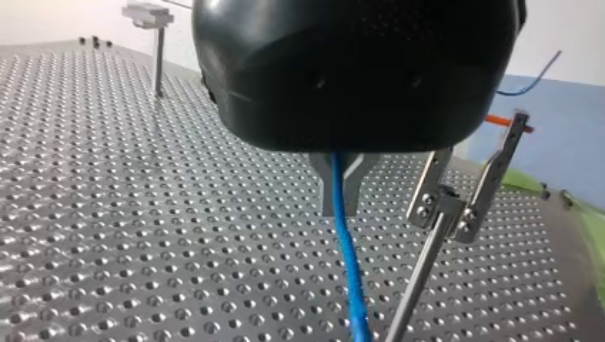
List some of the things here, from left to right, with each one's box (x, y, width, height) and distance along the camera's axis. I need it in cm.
- metal post: [151, 27, 13, 70], 55.8 cm
- metal bracket stand: [385, 111, 143, 231], 20.2 cm
- metal post: [385, 212, 66, 130], 21.4 cm

